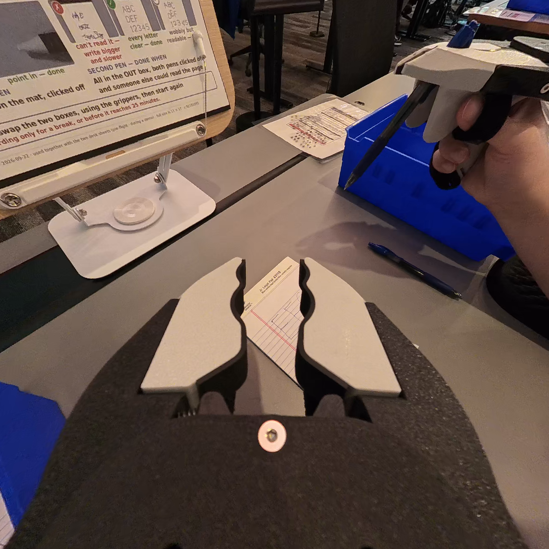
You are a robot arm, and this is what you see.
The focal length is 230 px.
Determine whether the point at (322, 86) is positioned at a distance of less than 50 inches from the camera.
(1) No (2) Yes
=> 1
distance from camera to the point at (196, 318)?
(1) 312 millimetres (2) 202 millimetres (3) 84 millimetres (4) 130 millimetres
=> 3
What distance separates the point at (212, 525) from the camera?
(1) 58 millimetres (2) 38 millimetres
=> 2
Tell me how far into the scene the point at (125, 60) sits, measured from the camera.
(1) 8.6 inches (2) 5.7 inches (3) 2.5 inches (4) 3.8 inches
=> 1
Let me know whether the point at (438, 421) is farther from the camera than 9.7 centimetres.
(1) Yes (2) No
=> 2
